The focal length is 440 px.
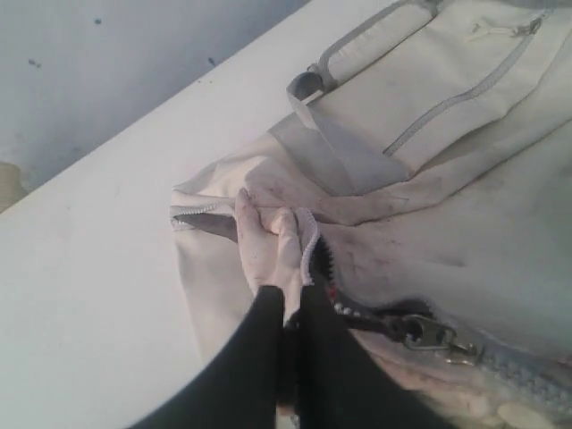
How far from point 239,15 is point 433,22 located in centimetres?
22.8

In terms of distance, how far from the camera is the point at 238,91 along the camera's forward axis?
0.510m

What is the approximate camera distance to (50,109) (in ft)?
1.555

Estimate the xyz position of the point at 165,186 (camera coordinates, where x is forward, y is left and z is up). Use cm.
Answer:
(47.8, 12.9, 0.9)

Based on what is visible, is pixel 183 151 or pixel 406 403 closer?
pixel 406 403

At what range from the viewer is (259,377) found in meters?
0.074

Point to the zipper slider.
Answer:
(427, 332)

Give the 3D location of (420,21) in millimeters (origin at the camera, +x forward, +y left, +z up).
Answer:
(388, -119, 152)

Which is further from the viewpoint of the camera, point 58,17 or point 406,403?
point 58,17

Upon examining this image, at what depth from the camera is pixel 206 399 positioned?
67 mm

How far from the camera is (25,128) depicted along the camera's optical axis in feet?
1.560

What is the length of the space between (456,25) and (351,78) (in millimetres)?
95

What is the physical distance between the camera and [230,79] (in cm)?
52.3

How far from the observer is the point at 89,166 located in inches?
20.58

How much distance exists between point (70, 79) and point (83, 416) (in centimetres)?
32.4

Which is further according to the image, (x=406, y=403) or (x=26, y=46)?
(x=26, y=46)

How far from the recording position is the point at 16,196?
53.2 cm

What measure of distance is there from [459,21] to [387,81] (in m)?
0.076
